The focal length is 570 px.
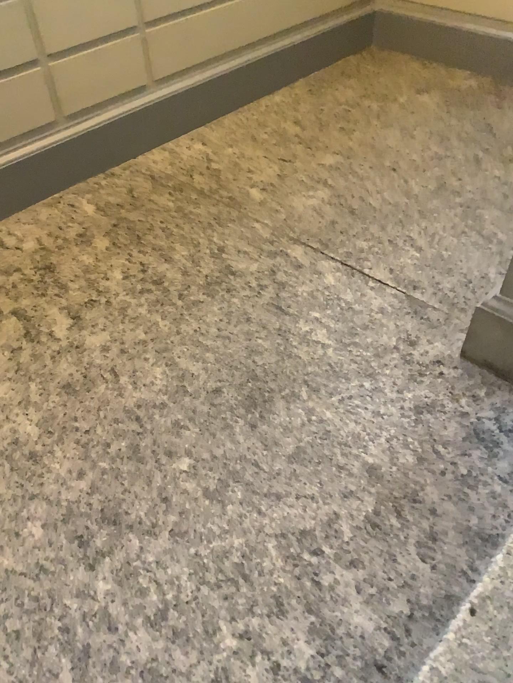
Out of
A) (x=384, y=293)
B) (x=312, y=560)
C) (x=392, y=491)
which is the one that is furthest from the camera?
(x=384, y=293)

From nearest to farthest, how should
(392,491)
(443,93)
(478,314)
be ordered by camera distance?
1. (392,491)
2. (478,314)
3. (443,93)

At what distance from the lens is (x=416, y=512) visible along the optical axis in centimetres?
170

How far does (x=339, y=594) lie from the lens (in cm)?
154

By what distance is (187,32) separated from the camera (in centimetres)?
327

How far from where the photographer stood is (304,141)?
3.43 meters

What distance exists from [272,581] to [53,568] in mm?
626

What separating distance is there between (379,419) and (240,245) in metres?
1.14

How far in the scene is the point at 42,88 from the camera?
2797 mm

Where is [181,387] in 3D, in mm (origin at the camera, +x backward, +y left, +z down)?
(-2084, 270, 193)

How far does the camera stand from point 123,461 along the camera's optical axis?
186 cm

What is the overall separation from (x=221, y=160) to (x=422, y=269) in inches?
55.7

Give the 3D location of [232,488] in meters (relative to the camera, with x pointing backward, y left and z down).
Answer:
(-1.78, 0.07, 0.48)

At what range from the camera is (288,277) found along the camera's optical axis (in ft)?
8.25

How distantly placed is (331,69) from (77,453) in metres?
3.49

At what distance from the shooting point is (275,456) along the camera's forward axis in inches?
73.0

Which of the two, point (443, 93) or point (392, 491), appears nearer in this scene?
point (392, 491)

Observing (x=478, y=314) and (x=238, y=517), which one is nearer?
(x=238, y=517)

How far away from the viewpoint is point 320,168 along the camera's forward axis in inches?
126

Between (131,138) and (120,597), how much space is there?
2.54 m

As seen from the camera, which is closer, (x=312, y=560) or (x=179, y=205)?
(x=312, y=560)

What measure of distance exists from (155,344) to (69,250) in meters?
0.81

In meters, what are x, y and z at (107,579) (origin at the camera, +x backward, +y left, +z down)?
(-1.59, 0.42, 0.69)
